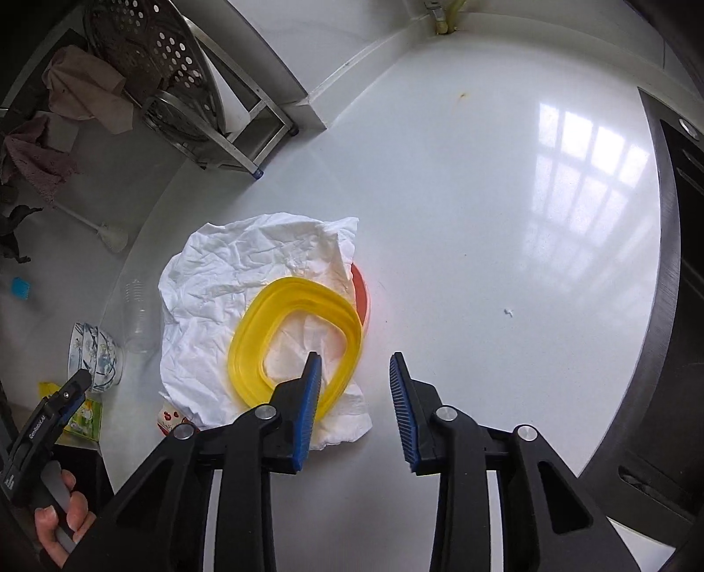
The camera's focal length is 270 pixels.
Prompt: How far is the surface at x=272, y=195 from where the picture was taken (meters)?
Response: Approx. 0.250 m

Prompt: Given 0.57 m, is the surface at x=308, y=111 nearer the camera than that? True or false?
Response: True

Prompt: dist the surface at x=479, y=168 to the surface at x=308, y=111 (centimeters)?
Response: Approx. 19.0 cm

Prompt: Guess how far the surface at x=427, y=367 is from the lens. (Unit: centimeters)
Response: Approx. 14.0 cm

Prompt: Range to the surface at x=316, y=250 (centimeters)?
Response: Approx. 15.8 cm

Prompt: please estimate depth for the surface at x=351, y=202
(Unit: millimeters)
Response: Approx. 200 mm

